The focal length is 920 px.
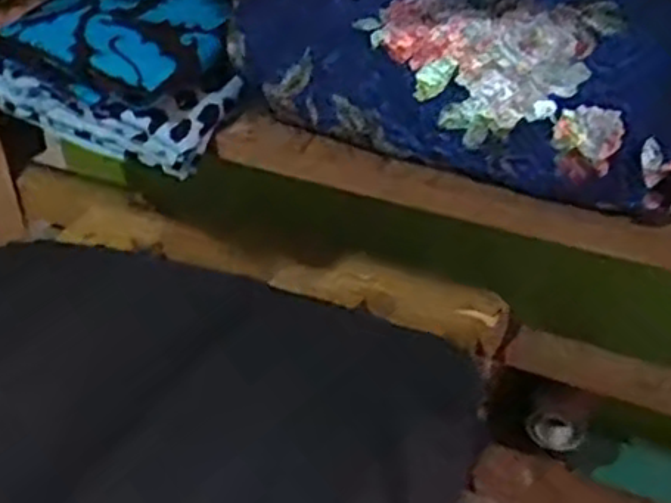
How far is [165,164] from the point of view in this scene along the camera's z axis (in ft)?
2.014

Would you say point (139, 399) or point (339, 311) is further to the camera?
point (139, 399)

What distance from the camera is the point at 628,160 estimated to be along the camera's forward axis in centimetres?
49.5

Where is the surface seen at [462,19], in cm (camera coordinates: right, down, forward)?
(7.3, -13.4, 53.8)

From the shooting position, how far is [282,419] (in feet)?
2.745

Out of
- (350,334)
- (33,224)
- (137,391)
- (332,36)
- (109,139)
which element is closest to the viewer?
(332,36)

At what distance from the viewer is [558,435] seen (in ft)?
2.988

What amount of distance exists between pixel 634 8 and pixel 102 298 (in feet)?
1.749

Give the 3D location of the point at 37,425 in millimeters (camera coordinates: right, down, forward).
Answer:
(-291, 170, 885)

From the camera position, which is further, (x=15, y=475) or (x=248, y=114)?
(x=15, y=475)

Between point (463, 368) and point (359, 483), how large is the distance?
16.3 cm

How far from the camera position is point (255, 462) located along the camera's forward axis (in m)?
0.854

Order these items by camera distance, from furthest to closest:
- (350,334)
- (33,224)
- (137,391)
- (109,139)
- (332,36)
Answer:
1. (33,224)
2. (137,391)
3. (350,334)
4. (109,139)
5. (332,36)

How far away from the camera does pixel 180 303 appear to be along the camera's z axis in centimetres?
85.9

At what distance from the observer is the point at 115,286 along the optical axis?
2.871ft

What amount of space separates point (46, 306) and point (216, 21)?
0.380 metres

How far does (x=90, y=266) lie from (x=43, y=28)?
0.305 meters

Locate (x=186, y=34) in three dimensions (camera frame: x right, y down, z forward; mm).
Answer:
(-103, -150, 631)

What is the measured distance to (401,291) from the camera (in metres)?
0.807

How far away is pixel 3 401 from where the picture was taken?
0.879m

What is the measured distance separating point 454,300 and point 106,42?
1.166 ft

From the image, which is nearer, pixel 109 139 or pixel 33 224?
pixel 109 139

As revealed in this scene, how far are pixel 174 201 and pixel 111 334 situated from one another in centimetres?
14.5
